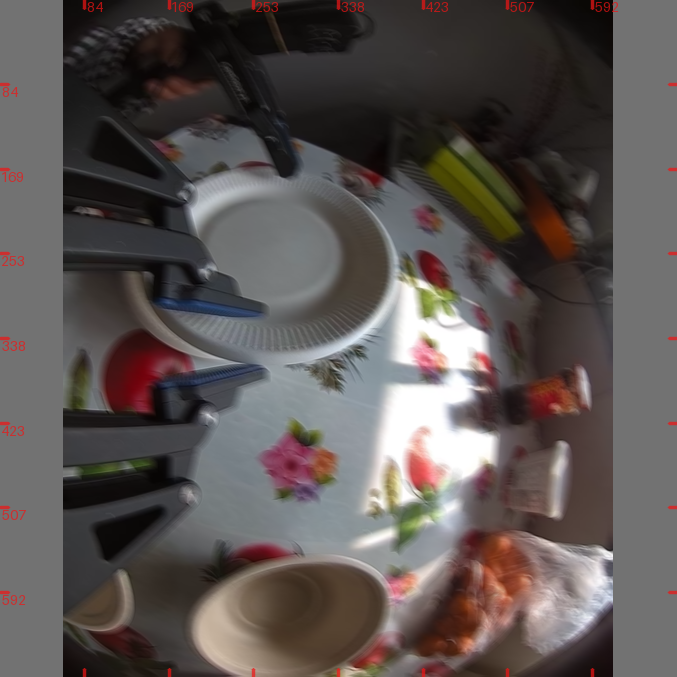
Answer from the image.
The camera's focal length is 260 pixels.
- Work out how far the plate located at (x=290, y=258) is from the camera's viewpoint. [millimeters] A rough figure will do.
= 170
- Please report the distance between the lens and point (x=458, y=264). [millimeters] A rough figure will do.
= 388
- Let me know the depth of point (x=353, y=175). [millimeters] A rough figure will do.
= 335
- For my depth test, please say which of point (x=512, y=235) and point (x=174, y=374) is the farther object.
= point (x=512, y=235)
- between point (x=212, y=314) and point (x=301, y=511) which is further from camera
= point (x=301, y=511)
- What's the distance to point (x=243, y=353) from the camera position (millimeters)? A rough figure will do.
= 123
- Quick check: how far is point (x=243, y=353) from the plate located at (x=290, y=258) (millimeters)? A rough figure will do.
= 79
